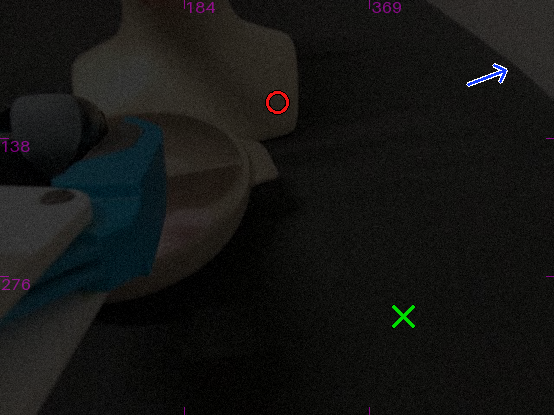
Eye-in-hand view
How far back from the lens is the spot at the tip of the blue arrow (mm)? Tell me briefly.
Roughly 422 millimetres from the viewpoint.
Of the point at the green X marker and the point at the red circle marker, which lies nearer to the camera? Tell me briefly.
The point at the green X marker, I think.
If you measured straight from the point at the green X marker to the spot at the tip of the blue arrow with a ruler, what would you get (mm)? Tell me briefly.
Roughly 345 millimetres.
